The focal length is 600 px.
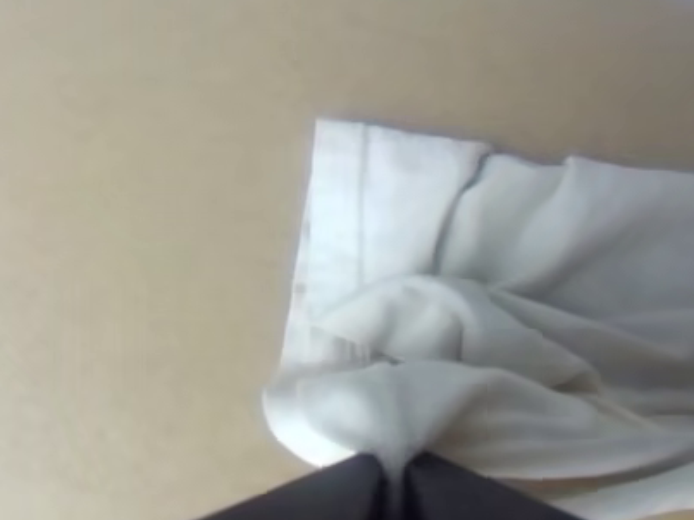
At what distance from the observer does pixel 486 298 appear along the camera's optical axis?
211 mm

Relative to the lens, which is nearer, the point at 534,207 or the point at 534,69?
the point at 534,207

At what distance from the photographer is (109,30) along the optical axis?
28.5 cm

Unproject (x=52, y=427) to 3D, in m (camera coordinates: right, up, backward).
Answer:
(-0.108, -0.058, -0.191)

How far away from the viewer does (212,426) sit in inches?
7.88

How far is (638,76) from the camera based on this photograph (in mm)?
331

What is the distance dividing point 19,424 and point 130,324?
58 millimetres

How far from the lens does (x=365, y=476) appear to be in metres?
0.089

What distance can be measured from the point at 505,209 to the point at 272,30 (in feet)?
0.520

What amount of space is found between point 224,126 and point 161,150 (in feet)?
0.102

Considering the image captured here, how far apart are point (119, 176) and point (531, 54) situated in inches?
9.18

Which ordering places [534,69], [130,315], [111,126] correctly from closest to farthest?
[130,315] → [111,126] → [534,69]

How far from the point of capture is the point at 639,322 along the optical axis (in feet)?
0.727

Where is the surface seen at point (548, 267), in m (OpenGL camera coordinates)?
(0.080, -0.002, -0.228)

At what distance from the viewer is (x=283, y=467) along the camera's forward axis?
197 mm

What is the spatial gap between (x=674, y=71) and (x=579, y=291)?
0.220m

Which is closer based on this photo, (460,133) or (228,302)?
(228,302)

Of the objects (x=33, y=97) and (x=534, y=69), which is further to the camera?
(x=534, y=69)

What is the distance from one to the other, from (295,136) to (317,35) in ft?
0.239

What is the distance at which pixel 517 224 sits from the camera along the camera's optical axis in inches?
9.16

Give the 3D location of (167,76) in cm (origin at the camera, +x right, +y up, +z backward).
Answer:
(-8.8, 9.0, -27.3)

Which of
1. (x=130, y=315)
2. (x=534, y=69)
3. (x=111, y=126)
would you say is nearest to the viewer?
(x=130, y=315)

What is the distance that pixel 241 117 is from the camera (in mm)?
266
